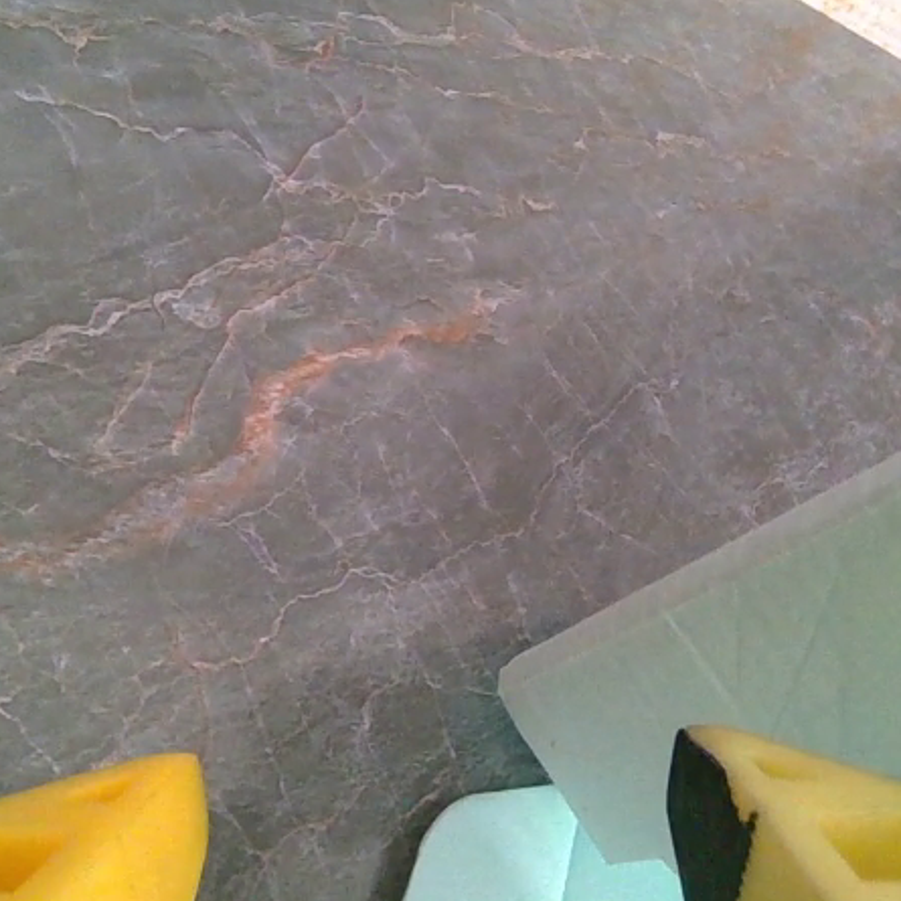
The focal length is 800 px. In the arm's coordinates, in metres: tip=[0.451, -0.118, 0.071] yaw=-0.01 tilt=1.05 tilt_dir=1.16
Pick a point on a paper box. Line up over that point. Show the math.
Paper box: pixel (891, 626)
Going straight down, the gripper lands at: (255, 806)
Gap right in the image ≈ 0.041 m
Gap up in the image ≈ 0.014 m
Image right, in the arm's axes = (cos(yaw), sin(yaw)) = (cos(-0.01), sin(-0.01)) = (1.000, -0.010)
Image up, in the arm's axes = (-sin(yaw), cos(yaw)) = (0.010, 1.000)
Move = gap right × image right + gap up × image up = 0.041 × (1.000, -0.010) + 0.014 × (0.010, 1.000) = (0.041, 0.014) m
Goal = tip + move = (0.451, -0.118) + (0.041, 0.014) = (0.492, -0.104) m
Distance to move = √(0.041² + 0.014²) = 0.043 m
Lined up before the move (within 0.02 m)? 0.043 ≥ 0.02, so no
